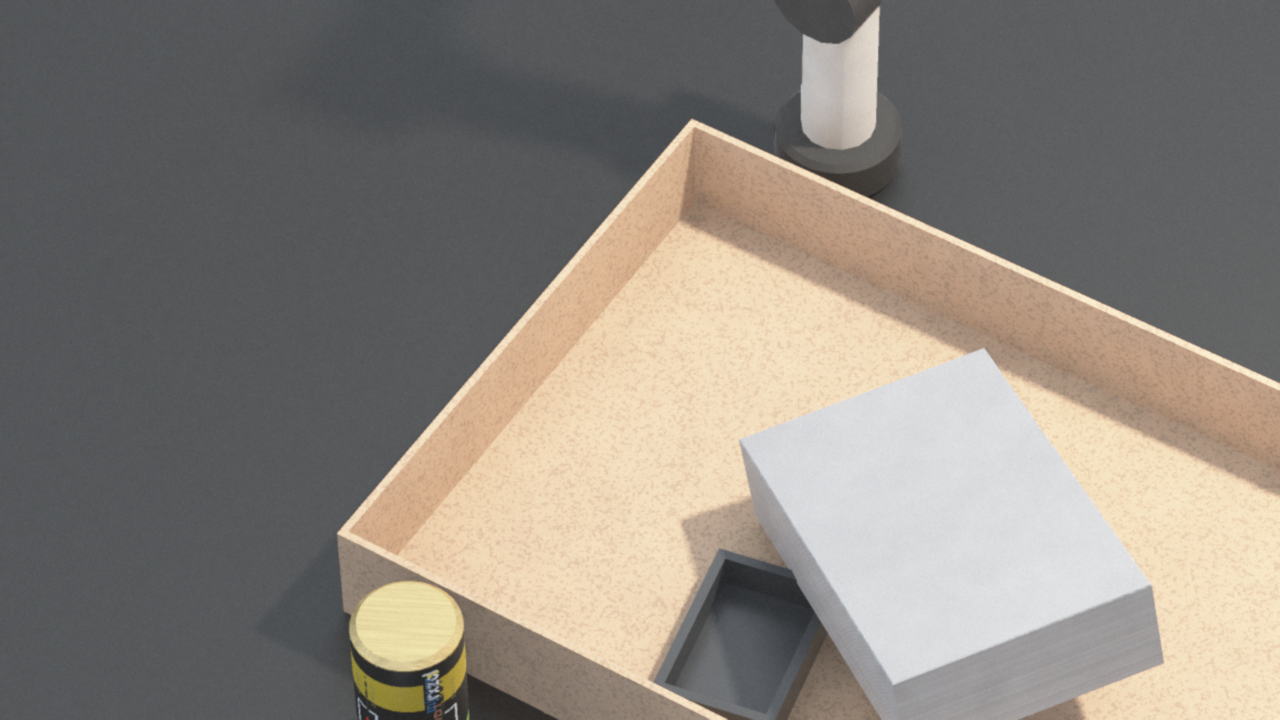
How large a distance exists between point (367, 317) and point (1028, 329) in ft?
1.379

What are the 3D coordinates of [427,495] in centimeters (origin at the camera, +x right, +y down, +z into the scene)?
(-13.0, 8.3, 324.3)

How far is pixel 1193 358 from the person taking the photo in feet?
10.664

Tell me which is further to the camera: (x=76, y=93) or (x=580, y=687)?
(x=76, y=93)

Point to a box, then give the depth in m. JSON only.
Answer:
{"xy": [951, 549], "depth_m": 3.098}

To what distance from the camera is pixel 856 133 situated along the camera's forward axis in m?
3.407

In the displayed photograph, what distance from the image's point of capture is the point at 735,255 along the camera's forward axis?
3399 mm

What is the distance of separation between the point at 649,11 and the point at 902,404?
1.487ft

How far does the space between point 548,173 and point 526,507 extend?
0.284 m

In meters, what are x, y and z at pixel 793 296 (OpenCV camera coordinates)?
(0.098, -0.040, 3.375)

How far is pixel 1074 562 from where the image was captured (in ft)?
10.072

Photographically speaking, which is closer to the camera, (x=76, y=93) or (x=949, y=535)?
(x=949, y=535)

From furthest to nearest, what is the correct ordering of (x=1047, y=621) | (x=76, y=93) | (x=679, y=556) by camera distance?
1. (x=76, y=93)
2. (x=679, y=556)
3. (x=1047, y=621)

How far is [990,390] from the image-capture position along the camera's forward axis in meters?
3.205

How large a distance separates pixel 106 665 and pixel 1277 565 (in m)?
0.714

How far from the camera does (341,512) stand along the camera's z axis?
326.7 centimetres

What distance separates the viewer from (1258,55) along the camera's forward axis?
3514 millimetres

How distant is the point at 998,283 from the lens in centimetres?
330.8
